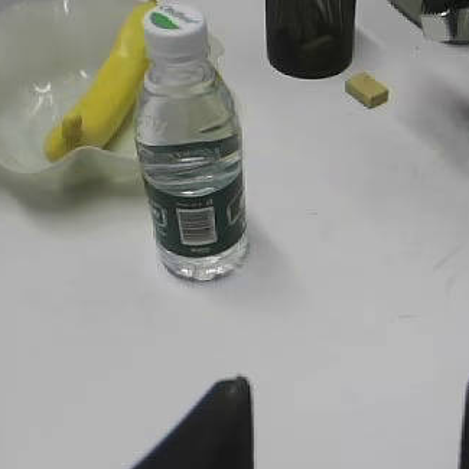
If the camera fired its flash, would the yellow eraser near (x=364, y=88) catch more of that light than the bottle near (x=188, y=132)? no
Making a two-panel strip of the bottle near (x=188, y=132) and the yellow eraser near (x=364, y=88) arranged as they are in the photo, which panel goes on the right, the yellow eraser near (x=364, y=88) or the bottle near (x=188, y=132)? the yellow eraser
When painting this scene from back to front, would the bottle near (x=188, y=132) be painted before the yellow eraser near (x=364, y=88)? no
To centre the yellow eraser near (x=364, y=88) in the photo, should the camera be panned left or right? right
